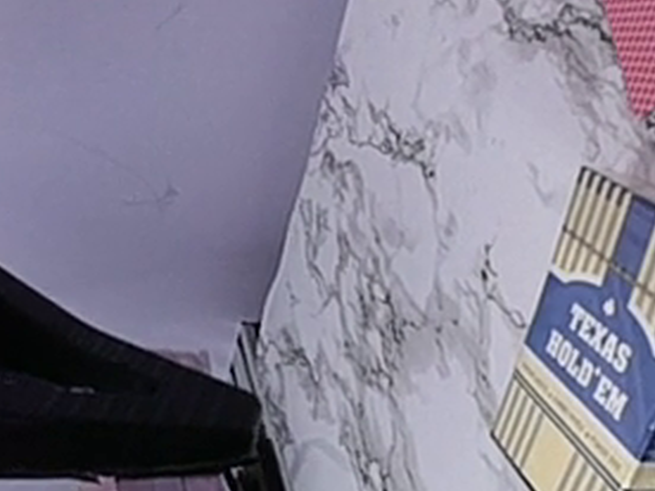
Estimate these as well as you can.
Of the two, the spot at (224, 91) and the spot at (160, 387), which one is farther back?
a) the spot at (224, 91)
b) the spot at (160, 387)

a

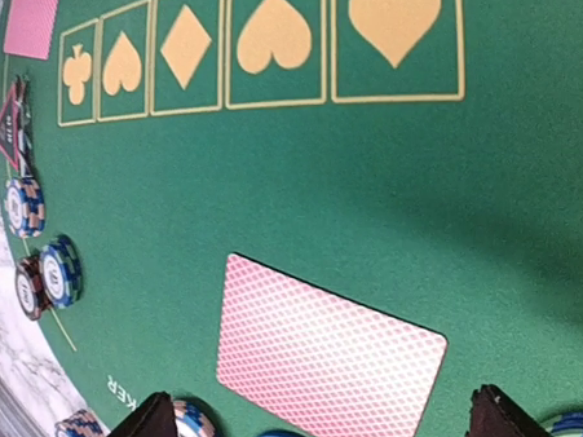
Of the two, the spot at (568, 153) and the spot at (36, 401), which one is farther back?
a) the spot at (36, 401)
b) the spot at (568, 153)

a

